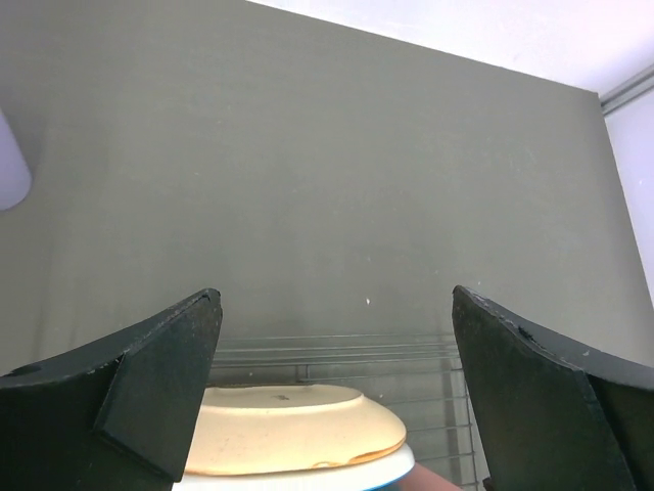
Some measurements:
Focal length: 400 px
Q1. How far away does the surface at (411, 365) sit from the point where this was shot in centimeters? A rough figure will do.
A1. 47 centimeters.

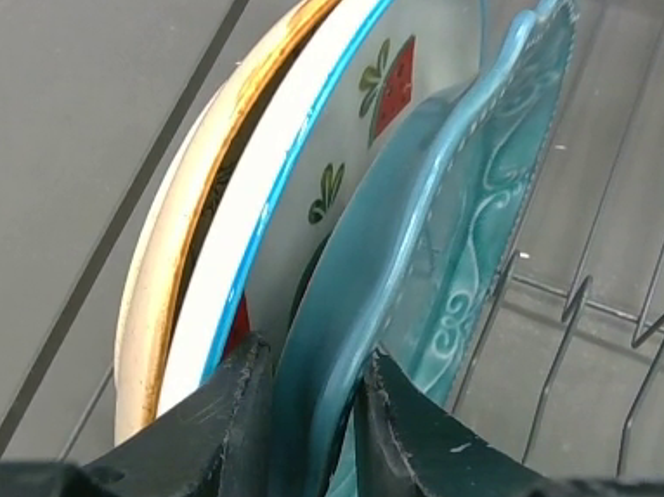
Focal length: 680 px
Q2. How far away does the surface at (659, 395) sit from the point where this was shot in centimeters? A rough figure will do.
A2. 30 centimeters.

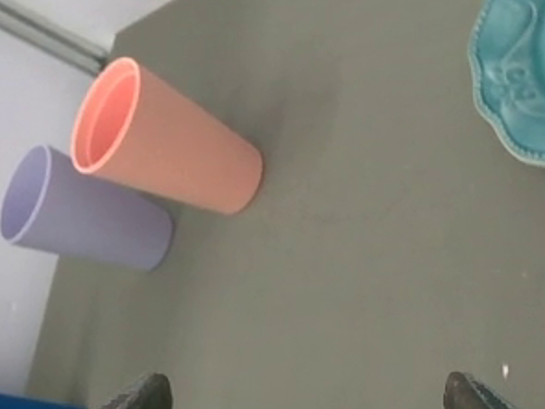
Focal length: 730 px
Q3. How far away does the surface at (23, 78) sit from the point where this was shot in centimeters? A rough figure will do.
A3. 92 centimeters.

